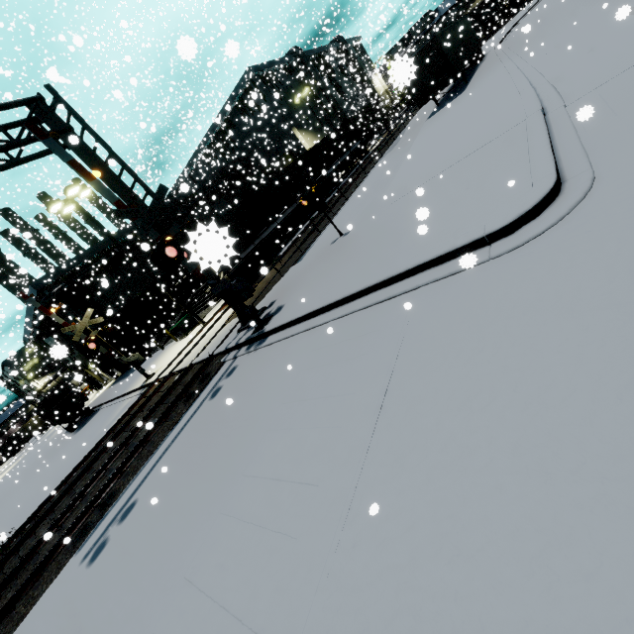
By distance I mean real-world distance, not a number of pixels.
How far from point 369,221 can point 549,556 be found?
10.3m

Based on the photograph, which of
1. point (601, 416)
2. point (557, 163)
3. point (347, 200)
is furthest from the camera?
point (347, 200)

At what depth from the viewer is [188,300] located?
3145cm

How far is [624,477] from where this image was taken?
2.11 meters

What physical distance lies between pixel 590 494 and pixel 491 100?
1507cm

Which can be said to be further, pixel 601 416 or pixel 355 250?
pixel 355 250

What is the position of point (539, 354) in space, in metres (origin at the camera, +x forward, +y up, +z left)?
(3.20, -0.37, -2.24)

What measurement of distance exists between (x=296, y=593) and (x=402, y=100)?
75301 millimetres

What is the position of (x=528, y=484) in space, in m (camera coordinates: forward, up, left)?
(2.44, -1.29, -1.63)

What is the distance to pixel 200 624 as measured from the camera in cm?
353

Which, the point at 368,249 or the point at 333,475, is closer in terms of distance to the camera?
the point at 333,475

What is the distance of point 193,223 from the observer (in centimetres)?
920

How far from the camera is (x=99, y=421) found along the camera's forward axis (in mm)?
21750

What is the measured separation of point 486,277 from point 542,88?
30.6 ft

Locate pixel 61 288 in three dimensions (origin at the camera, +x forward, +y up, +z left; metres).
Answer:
(26.59, 2.37, 21.40)

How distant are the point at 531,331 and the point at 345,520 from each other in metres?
2.84

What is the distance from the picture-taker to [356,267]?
27.3 feet

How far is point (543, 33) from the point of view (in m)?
18.1

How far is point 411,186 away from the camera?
10828 millimetres

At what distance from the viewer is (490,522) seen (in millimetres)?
2418

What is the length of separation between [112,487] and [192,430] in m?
3.15

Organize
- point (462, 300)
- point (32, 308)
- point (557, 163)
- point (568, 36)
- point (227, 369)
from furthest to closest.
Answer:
point (32, 308), point (568, 36), point (227, 369), point (557, 163), point (462, 300)

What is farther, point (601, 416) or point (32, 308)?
point (32, 308)
